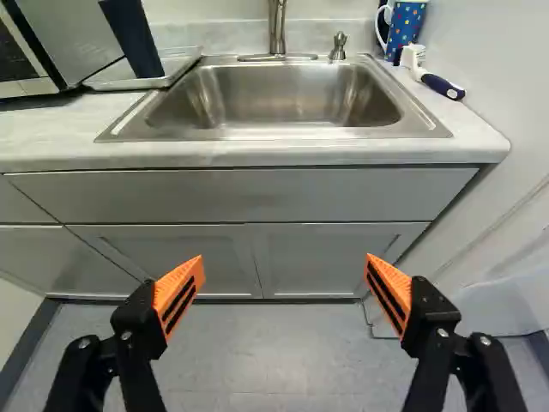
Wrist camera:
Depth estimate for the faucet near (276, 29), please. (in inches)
21.5
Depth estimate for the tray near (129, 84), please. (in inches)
17.8
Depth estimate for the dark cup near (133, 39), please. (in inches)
16.3
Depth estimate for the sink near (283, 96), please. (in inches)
25.2
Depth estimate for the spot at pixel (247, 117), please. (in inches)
26.9
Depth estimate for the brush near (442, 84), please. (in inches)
16.8
